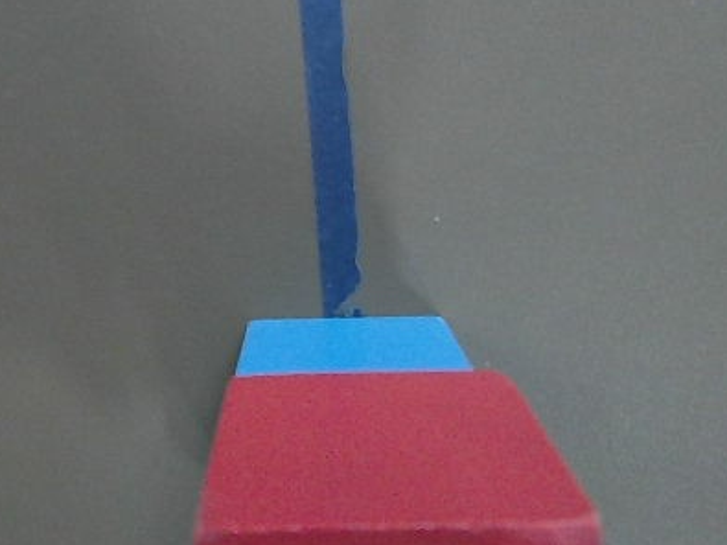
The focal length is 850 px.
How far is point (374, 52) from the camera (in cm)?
20.3
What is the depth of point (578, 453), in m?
0.213
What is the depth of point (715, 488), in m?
0.214
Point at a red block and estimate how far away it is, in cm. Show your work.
Position in the image: (392, 494)
Edges: (205, 491), (582, 491)
Apparent span = 582 − 205 = 377 px
True span ≈ 5.1 cm
Depth = focal length × true span ÷ apparent span = 850 × 5.1 ÷ 377 = 11.5 cm
